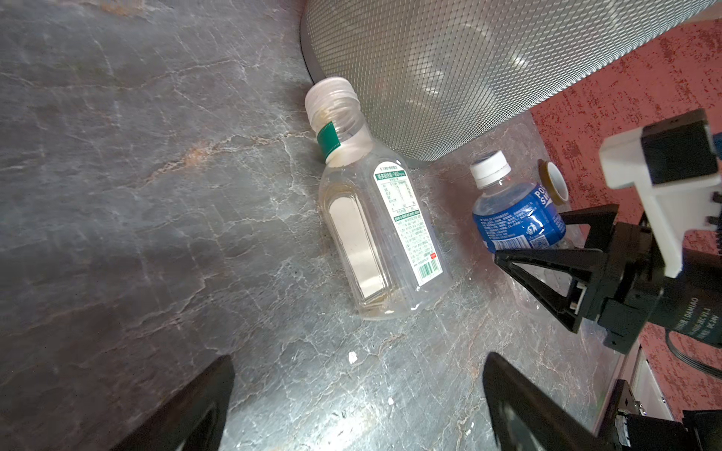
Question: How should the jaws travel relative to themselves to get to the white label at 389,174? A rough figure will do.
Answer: 2 centimetres to the right, 4 centimetres up, 10 centimetres forward

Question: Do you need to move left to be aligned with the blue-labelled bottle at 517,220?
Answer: Nope

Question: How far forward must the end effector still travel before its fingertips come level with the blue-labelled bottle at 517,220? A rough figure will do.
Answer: 14 centimetres

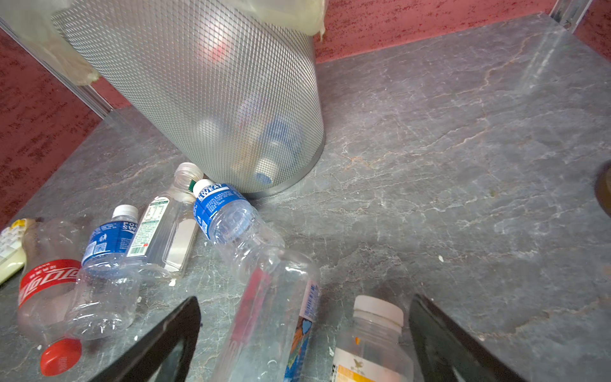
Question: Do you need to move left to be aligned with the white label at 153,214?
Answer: Yep

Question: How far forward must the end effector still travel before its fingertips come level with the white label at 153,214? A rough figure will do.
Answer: 18 centimetres

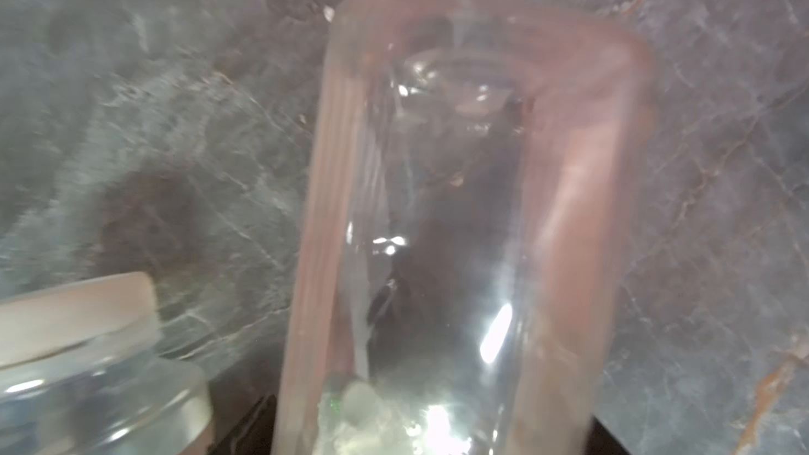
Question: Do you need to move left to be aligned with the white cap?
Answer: Yep

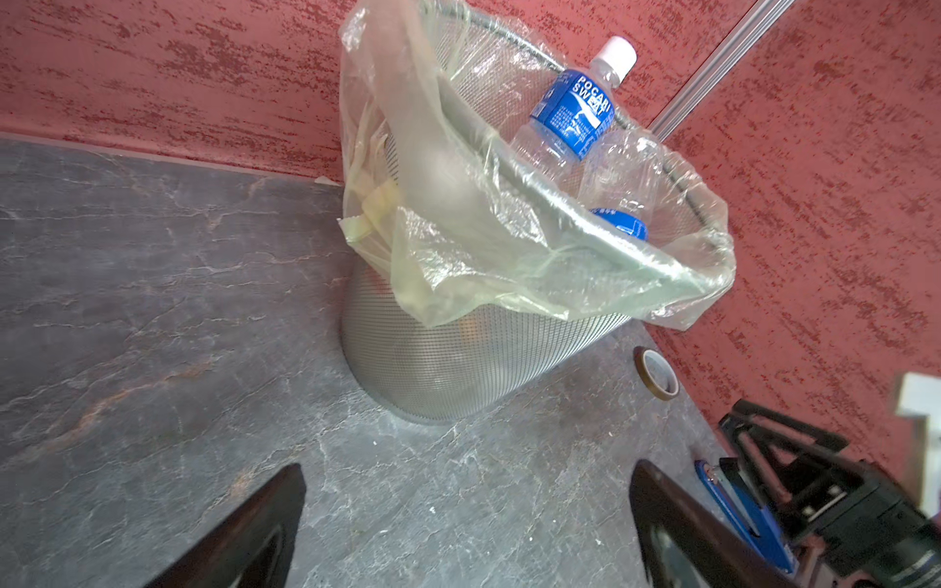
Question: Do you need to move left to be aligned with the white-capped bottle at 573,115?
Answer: Nope

